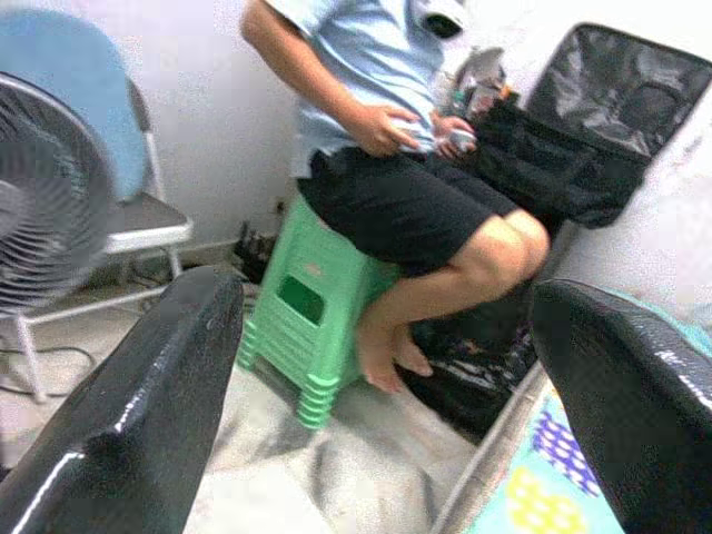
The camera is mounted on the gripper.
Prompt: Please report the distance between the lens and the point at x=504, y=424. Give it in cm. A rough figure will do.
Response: Its depth is about 86 centimeters.

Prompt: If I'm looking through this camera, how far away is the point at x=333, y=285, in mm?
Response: 1064 millimeters.

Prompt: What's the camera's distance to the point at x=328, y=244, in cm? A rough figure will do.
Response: That's 106 centimeters.

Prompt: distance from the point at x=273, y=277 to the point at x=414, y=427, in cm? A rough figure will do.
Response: Around 57 centimeters, point to point.

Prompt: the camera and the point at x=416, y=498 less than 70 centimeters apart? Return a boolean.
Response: False

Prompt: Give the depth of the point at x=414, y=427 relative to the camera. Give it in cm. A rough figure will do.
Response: The point at x=414, y=427 sits about 126 centimeters away.

